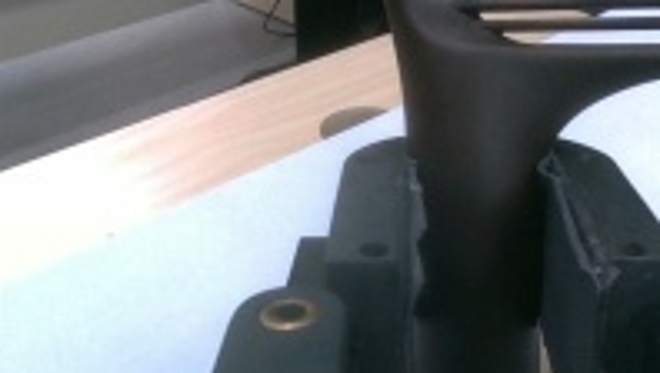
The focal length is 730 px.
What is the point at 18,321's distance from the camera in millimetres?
240

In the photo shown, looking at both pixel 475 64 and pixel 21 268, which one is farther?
pixel 21 268

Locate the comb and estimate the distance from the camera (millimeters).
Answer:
(531, 8), 83 millimeters

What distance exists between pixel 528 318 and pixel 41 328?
19.0 centimetres

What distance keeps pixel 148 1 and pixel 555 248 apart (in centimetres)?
150.0

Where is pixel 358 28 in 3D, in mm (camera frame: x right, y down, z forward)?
(54, -287, 1301)

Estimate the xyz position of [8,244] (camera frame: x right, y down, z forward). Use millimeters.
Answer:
(-127, 23, 304)

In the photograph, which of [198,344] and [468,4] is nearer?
[468,4]

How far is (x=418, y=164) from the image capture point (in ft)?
0.284

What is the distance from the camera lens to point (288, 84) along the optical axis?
42.3 centimetres

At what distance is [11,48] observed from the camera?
1.341m

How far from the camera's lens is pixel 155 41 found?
1924 millimetres

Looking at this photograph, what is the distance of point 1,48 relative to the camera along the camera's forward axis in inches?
52.33

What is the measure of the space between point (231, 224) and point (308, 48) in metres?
1.111

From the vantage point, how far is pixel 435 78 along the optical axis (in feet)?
0.272

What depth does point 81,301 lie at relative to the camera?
9.71 inches

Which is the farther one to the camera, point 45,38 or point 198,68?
point 198,68

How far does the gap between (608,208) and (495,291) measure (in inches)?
0.71
